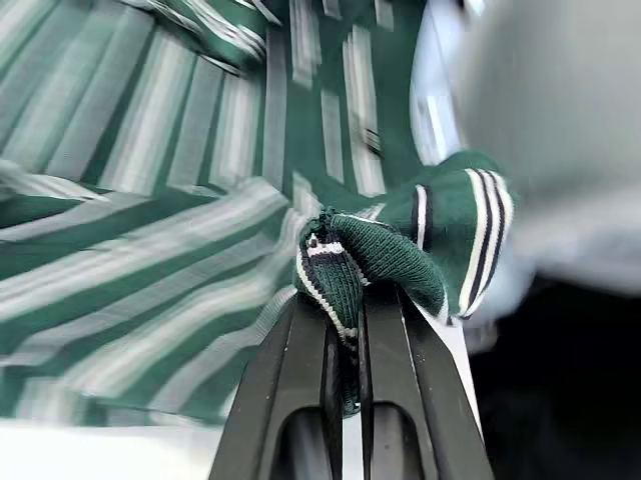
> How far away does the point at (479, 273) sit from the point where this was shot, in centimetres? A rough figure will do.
Maybe 9 centimetres.
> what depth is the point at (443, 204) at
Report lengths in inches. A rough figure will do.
Roughly 3 inches from the viewpoint.
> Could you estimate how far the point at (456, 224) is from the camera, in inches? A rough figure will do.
I'd estimate 3 inches.
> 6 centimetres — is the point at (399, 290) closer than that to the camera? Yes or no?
No.
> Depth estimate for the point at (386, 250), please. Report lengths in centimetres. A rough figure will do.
Close to 7 centimetres.
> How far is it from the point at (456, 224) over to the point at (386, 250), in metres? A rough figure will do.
approx 0.03 metres
